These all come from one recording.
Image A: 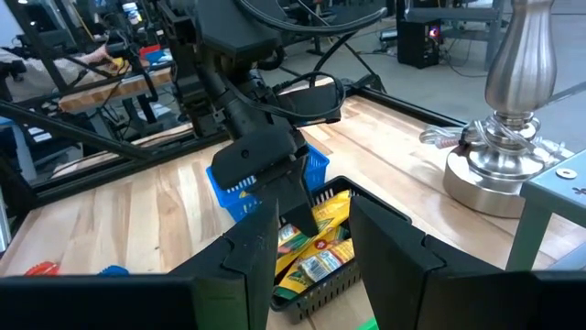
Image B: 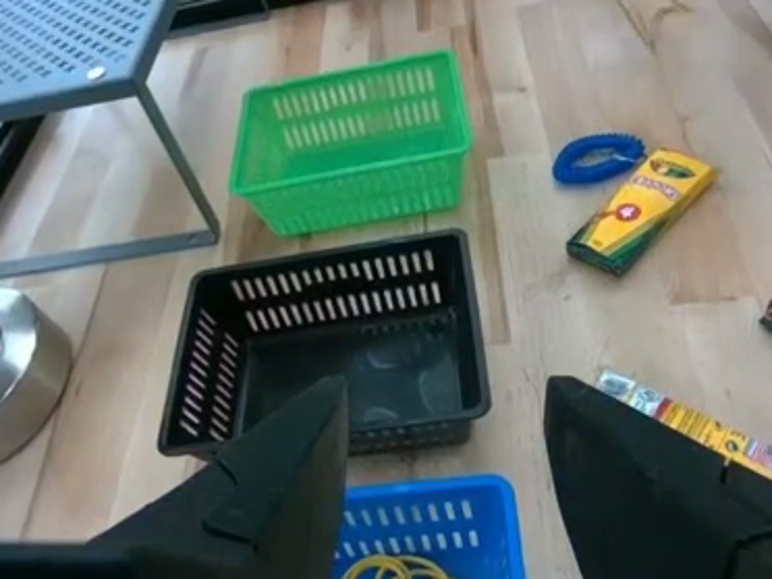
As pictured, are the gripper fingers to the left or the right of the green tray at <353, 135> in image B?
Right
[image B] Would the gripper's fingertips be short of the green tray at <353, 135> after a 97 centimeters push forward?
Nope
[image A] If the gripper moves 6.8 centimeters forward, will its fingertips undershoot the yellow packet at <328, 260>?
Yep
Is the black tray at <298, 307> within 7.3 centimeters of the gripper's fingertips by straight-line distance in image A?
Nope
